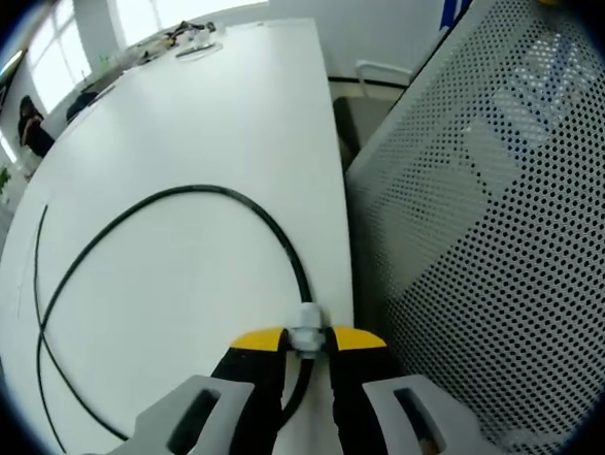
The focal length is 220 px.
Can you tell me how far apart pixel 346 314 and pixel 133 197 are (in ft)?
0.747

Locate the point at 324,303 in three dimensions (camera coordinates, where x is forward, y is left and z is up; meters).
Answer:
(0.127, -0.013, -0.046)

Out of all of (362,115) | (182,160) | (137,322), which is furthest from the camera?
(362,115)

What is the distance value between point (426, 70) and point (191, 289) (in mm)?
207

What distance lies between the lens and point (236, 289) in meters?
0.132

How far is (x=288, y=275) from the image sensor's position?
136mm

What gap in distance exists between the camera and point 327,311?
0.125 meters

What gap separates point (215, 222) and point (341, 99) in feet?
3.290

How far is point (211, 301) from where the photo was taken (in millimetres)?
128

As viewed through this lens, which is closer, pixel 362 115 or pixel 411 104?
pixel 411 104

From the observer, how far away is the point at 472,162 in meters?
0.077

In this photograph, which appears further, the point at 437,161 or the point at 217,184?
the point at 217,184

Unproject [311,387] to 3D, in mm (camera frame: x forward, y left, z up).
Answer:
(102, -5, -92)

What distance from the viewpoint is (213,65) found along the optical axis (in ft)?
1.262

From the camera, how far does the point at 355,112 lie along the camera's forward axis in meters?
0.840

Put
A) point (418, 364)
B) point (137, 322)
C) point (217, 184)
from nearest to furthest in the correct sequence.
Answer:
point (418, 364)
point (137, 322)
point (217, 184)

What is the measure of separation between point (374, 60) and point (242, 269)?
7.775 ft

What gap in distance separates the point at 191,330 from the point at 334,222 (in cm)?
12.4

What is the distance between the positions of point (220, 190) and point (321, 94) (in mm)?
197

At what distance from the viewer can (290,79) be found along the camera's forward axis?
0.288 metres

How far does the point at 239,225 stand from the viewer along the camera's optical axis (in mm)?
156

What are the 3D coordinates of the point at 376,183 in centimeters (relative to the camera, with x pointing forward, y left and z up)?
(14.9, -5.3, 3.2)

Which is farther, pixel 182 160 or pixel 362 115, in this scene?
pixel 362 115
